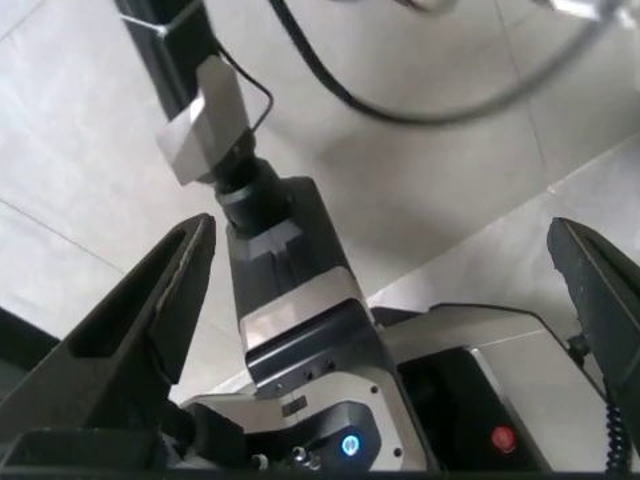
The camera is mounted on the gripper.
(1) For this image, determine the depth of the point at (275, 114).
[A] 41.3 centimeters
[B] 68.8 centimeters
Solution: B
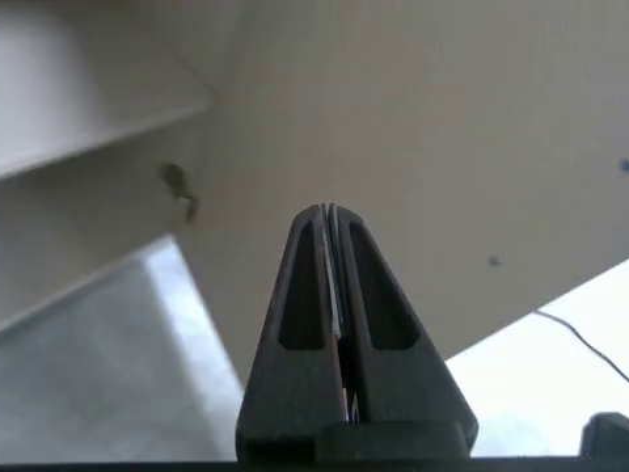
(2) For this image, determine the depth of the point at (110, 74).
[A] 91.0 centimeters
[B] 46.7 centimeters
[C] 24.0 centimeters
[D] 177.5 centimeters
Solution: B
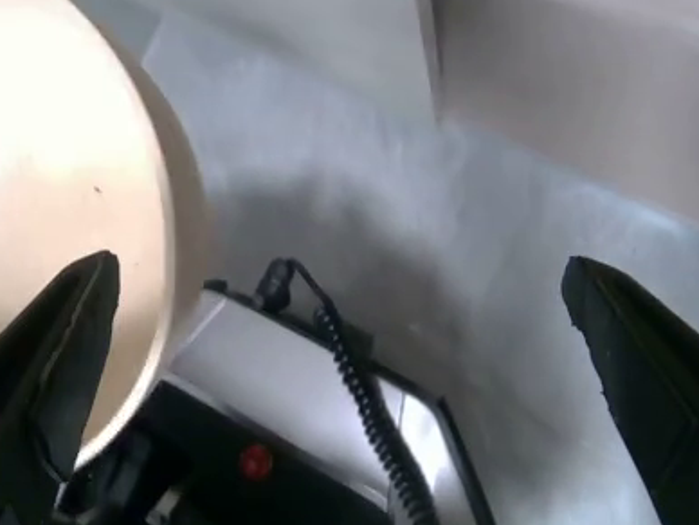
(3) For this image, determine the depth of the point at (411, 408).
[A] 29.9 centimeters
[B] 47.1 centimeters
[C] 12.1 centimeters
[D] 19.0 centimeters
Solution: B
